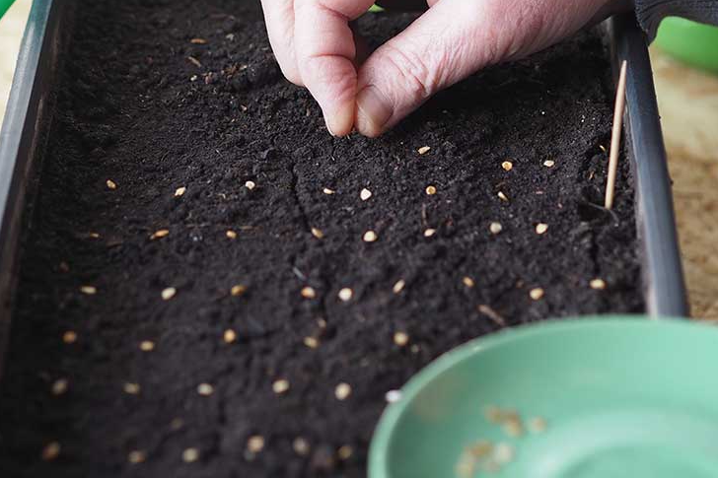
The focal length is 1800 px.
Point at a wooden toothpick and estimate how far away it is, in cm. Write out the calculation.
Pixel: (615, 135)
Endpoints: (609, 209), (624, 60)
Size in pixels = √((624 − 609)² + (209 − 60)²) = 150 px
True size ≈ 4.3 cm
Depth = focal length × true size ÷ size in pixels = 1800 × 4.3 ÷ 150 = 51.6 cm
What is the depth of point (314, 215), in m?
0.52
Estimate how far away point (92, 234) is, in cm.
51.5
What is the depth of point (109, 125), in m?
0.56
